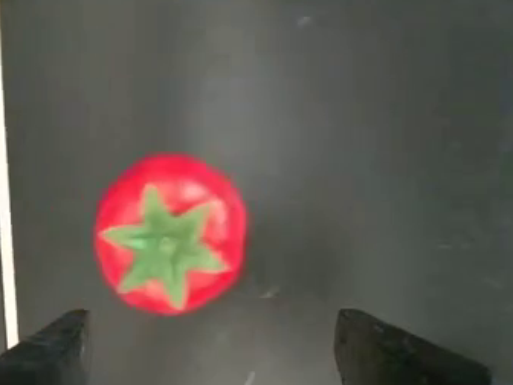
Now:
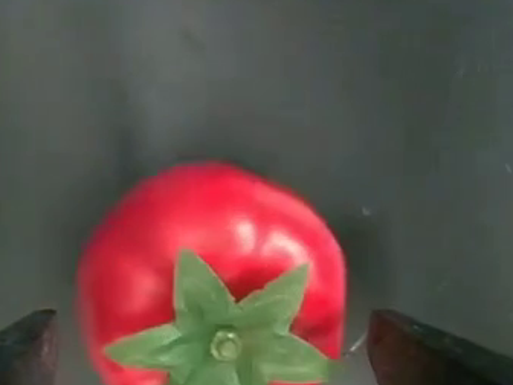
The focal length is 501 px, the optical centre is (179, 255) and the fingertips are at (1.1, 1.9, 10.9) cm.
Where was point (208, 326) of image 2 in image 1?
[158, 231]
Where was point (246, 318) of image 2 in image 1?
[176, 228]
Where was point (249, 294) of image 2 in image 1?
[180, 214]
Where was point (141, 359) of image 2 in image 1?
[121, 241]
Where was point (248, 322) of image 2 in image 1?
[178, 230]
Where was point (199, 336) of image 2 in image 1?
[152, 235]
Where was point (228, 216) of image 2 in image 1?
[180, 179]
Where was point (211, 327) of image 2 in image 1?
[160, 233]
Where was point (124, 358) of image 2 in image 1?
[112, 238]
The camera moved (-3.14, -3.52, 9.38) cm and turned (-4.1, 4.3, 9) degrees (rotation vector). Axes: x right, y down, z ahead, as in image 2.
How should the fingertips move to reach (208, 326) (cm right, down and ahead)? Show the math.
In image 1: (158, 231)
Lens distortion: small
With the camera's turn undone = (158, 231) rotated by (4.1, -4.3, -9) degrees = (114, 201)
Disparity in y = 201 - 326 = -125 px
Pixels from centre = 201 - 255 = -54 px
Depth = (focal length * move down - pixels from centre * move ahead) / disparity = (501 * (-3.52) - (-54) * 9.38) / (-125) = (-1763.52 - (-506.52)) / (-125) = -1257 / (-125) = 10.1 cm
Right of the camera = (x - centre x) * depth / focal length = (208 - 179) * 10.1 / 501 = 0.6 cm
Down from the camera = (y - centre y) * depth / focal length = (326 - 255) * 10.1 / 501 = 1.4 cm
From the fingertips = (right, down, depth) - fingertips = (0.6, 1.4, 10.1) - (1.1, 1.9, 10.9) = (-0.5, -0.5, -0.8) cm
Would the fingertips close on that exact spot? yes
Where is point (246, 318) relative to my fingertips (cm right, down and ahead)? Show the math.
In image 1: (176, 228)
Lens distortion: small
With the camera's turn undone = (176, 228) rotated by (4.1, -4.3, -9) degrees = (131, 196)
Disparity in y = 196 - 318 = -122 px
Pixels from centre = 196 - 255 = -59 px
Depth = (focal length * move down - pixels from centre * move ahead) / disparity = (501 * (-3.52) - (-59) * 9.38) / (-122) = (-1763.52 - (-553.42)) / (-122) = -1210.1 / (-122) = 9.9 cm
Right of the camera = (x - centre x) * depth / focal length = (246 - 179) * 9.9 / 501 = 1.3 cm
Down from the camera = (y - centre y) * depth / focal length = (318 - 255) * 9.9 / 501 = 1.2 cm
From the fingertips = (right, down, depth) - fingertips = (1.3, 1.2, 9.9) - (1.1, 1.9, 10.9) = (0.2, -0.7, -1.0) cm
Would the fingertips close on that exact spot? yes
